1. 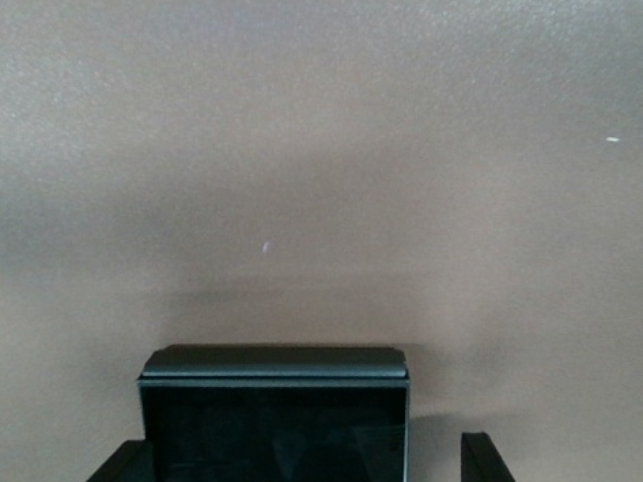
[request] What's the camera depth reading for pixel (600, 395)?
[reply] 0.152 metres
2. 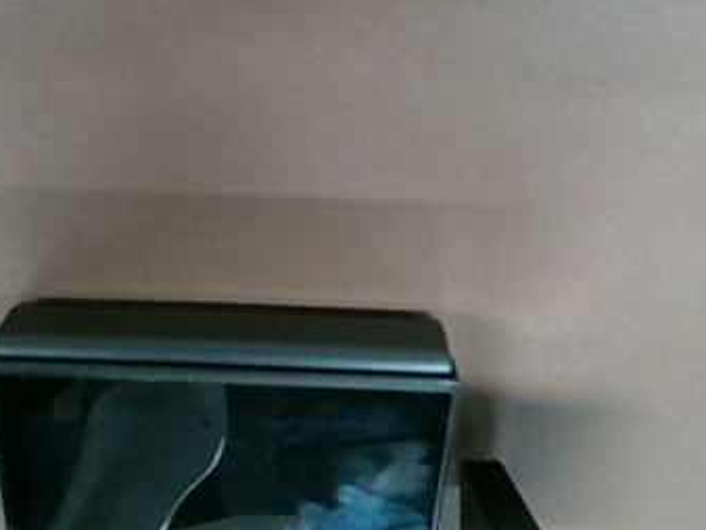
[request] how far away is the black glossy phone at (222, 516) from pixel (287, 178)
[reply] 0.056 metres
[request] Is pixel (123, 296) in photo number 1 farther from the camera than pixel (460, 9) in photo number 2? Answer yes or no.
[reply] yes
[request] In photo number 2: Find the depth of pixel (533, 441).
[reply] 0.150 metres
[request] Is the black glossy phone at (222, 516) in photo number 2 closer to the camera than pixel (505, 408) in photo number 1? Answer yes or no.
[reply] yes
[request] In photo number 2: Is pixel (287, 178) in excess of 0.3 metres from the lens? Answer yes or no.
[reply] no
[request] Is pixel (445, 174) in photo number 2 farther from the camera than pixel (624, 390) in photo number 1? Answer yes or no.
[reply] no
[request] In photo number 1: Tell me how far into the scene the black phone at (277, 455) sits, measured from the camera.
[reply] 0.141 metres
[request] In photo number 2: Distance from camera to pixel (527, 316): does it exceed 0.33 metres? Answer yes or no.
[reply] no
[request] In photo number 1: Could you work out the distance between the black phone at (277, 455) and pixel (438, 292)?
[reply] 0.062 metres
